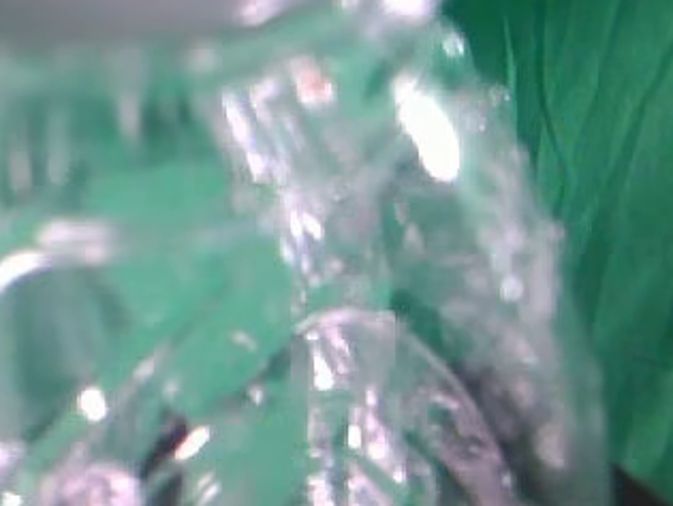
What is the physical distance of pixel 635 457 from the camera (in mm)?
408

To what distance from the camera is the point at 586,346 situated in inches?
16.36

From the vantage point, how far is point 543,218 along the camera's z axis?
0.424 m

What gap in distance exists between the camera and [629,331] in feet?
1.353

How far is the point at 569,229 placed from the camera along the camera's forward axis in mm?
421

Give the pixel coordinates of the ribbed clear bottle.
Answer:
(178, 323)

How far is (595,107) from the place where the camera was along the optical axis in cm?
42.2

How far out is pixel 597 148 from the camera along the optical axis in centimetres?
42.1

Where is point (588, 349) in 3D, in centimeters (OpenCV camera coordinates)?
(9.4, 3.5, 41.5)

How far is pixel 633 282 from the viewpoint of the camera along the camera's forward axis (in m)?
0.414
